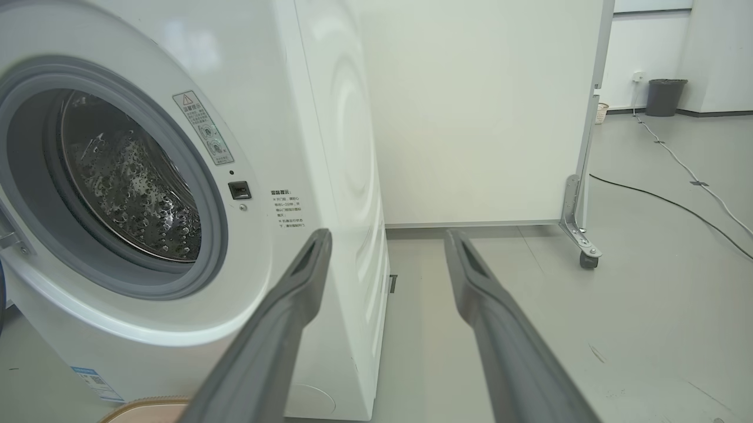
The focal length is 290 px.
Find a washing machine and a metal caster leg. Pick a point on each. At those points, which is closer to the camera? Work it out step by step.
Washing machine: at (186, 137), depth ≈ 31.6 cm
Metal caster leg: at (589, 251), depth ≈ 82.2 cm
Comparison: 31.6 < 82.2
Closer: washing machine
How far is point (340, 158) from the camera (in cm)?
39.8
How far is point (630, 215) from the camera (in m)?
1.073
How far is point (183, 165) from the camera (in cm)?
32.4
